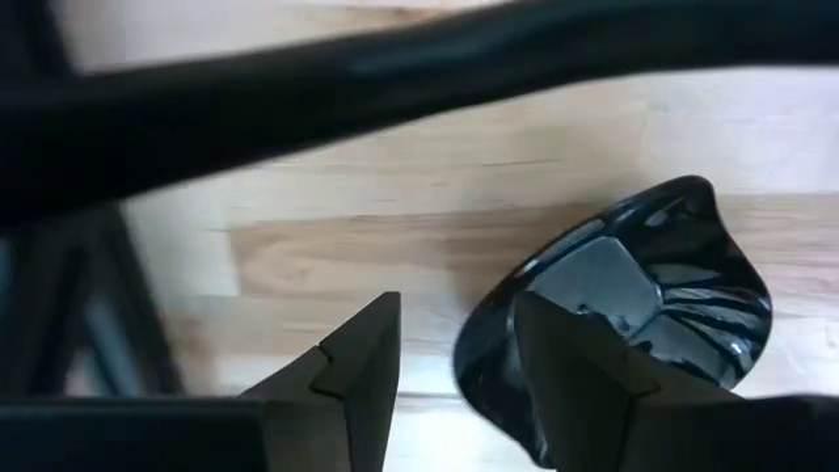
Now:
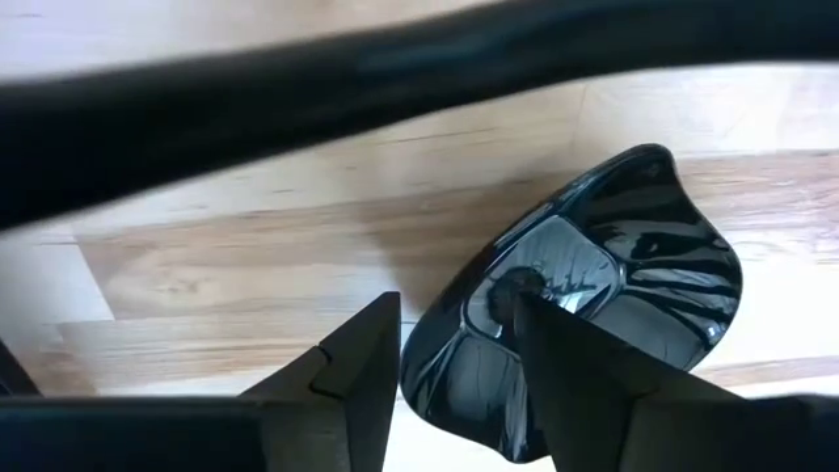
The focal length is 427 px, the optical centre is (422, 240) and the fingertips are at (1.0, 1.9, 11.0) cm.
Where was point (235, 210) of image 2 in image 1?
[346, 213]
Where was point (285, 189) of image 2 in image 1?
[387, 199]
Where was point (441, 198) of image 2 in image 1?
[510, 215]
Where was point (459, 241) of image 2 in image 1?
[520, 254]
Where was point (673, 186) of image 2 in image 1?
[712, 216]
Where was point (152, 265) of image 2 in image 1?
[277, 254]
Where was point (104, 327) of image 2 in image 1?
[230, 302]
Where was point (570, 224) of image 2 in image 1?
[618, 244]
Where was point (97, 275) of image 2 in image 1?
[236, 259]
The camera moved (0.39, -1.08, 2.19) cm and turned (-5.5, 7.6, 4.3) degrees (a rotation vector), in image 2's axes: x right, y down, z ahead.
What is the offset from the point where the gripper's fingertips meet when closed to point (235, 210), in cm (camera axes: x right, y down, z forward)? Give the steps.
In image 1: (346, 213)
Lens distortion: small
With the camera's turn undone = (346, 213) rotated by (5.5, -7.6, -4.3) degrees = (281, 178)
Parallax in x = 281 − 235 = 46 px
Pixels from centre = 281 − 422 = -141 px
Depth = (focal length × move right − pixels from centre × move ahead) / parallax = (427 × 0.39 − (-141) × 2.19) / 46 = (166.53 − (-308.79)) / 46 = 475.32 / 46 = 10.3 cm
Right of the camera = (x − centre x) × depth / focal length = (235 − 422) × 10.3 / 427 = -4.5 cm
Down from the camera = (y − centre y) × depth / focal length = (210 − 240) × 10.3 / 427 = -0.7 cm
Offset = (right, down, depth) − fingertips = (-4.5, -0.7, 10.3) − (1.0, 1.9, 11.0) = (-5.5, -2.6, -0.7) cm
Between the fingers? no
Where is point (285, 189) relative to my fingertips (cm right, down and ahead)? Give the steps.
In image 1: (387, 199)
Lens distortion: small
With the camera's turn undone = (387, 199) rotated by (5.5, -7.6, -4.3) degrees = (323, 161)
Parallax in x = 323 − 285 = 38 px
Pixels from centre = 323 − 422 = -99 px
Depth = (focal length × move right − pixels from centre × move ahead) / parallax = (427 × 0.39 − (-99) × 2.19) / 38 = (166.53 − (-216.81)) / 38 = 383.34 / 38 = 10.1 cm
Right of the camera = (x − centre x) × depth / focal length = (285 − 422) × 10.1 / 427 = -3.2 cm
Down from the camera = (y − centre y) × depth / focal length = (189 − 240) × 10.1 / 427 = -1.2 cm
Offset = (right, down, depth) − fingertips = (-3.2, -1.2, 10.1) − (1.0, 1.9, 11.0) = (-4.2, -3.1, -0.9) cm
Between the fingers? no
